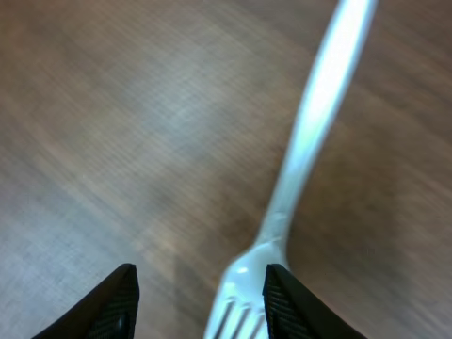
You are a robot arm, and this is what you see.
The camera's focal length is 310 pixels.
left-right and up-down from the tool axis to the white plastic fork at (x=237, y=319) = 1.6 cm right; 4.8 cm down
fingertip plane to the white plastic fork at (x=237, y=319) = 2.3 cm
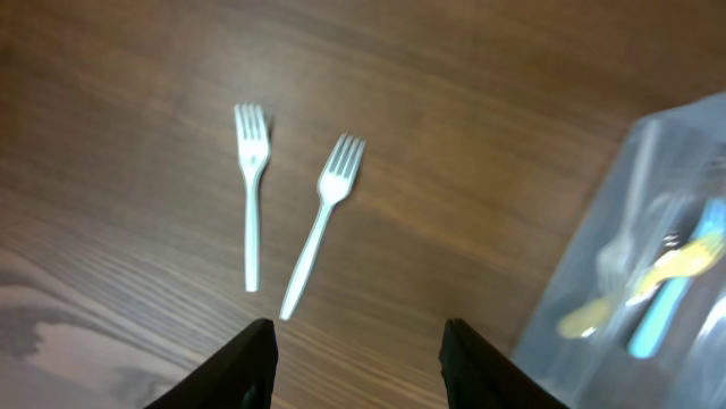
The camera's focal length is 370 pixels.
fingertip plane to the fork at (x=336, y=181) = 22.7 cm
